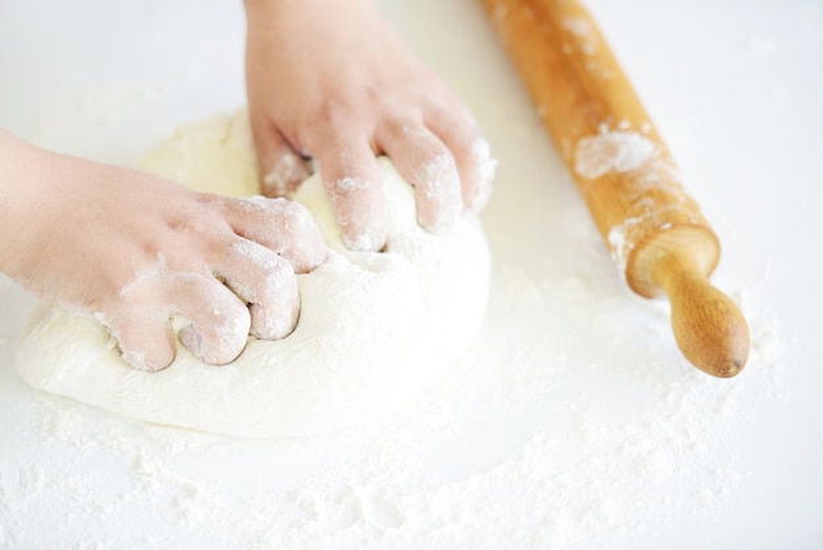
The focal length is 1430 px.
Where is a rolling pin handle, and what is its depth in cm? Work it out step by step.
Location: (704, 319)
Edges: (665, 257), (736, 373)
Span in pixels = sqrt((736 - 665)^2 + (373 - 257)^2) = 136 px
Actual span: about 7.6 cm
Distance = focal length * actual span / span in pixels = 1430 * 7.6 / 136 = 79.9 cm
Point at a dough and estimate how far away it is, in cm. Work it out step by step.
Location: (329, 342)
Edges: (17, 366), (487, 283)
Span in pixels = sqrt((487 - 17)^2 + (366 - 283)^2) = 477 px
Actual span: about 26.3 cm
Distance = focal length * actual span / span in pixels = 1430 * 26.3 / 477 = 78.8 cm
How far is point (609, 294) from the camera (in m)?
0.880
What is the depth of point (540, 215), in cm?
92.6
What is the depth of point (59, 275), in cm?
76.9
